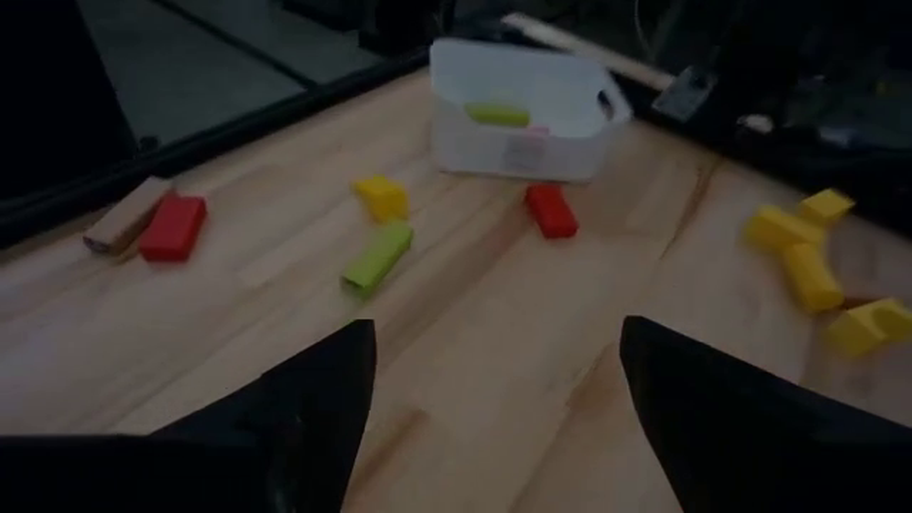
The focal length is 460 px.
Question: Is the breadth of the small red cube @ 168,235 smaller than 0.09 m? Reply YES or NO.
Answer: YES

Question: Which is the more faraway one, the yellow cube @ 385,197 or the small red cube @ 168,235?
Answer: the yellow cube

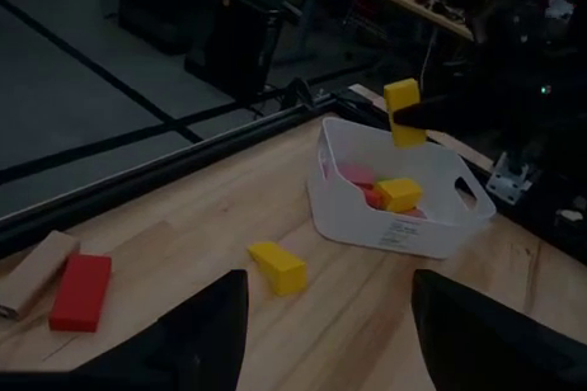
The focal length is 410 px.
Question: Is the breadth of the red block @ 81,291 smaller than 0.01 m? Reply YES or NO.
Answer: NO

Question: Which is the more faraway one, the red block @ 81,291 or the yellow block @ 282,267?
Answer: the yellow block

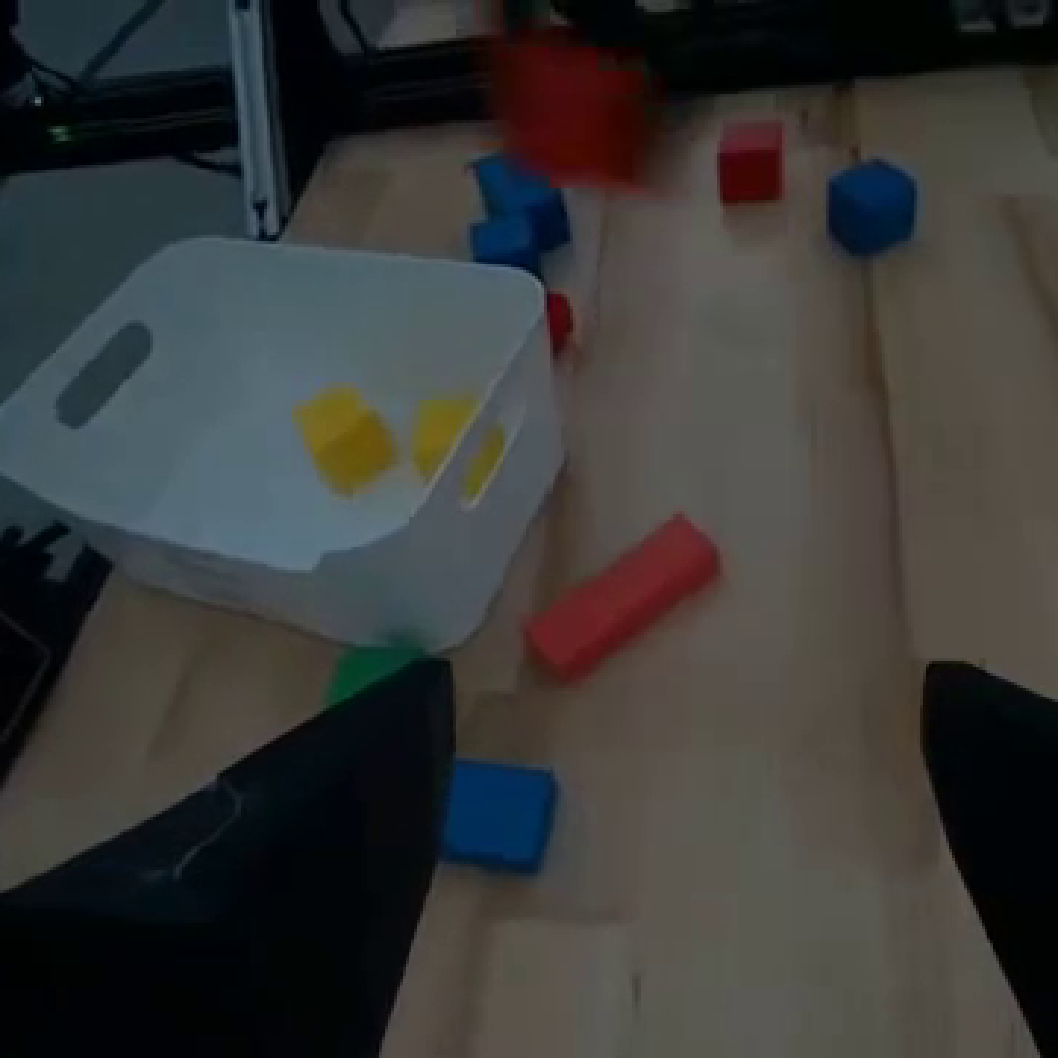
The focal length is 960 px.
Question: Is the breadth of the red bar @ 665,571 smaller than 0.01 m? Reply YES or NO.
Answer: NO

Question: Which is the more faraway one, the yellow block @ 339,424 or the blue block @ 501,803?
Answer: the yellow block

